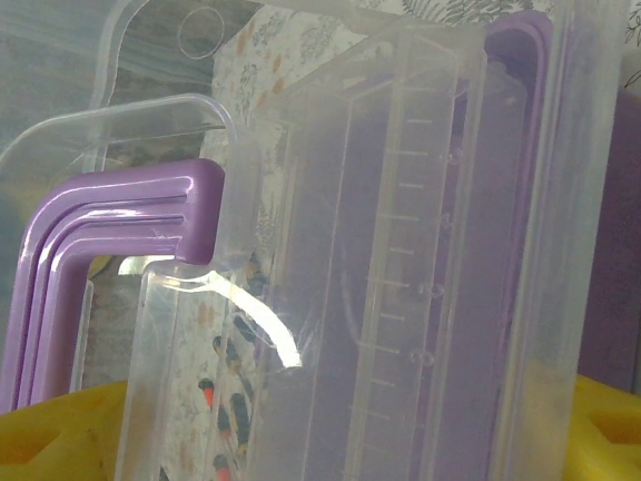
(1) depth of point <612, 265>
Solution: ~17.2 cm
(2) How far from the camera would you say point <71, 411> is?
Solution: ~7.4 cm
(3) Depth to point <597, 433>, please.
Solution: ~6.5 cm
(4) Give me the depth of point <413, 17>.
Solution: ~29.5 cm
(5) In this picture, how far from the camera is point <629, 420>?
Solution: ~7.1 cm
(6) Give the depth of point <13, 421> relative to the camera.
Solution: ~7.1 cm
(7) Judge whether point <487, 17> lies more than 11 cm away from the camera. (yes/no)
Solution: Yes
(8) Not the pixel distance, the real one: how far is point <487, 17> from point <612, 265>?
Solution: ~15.3 cm
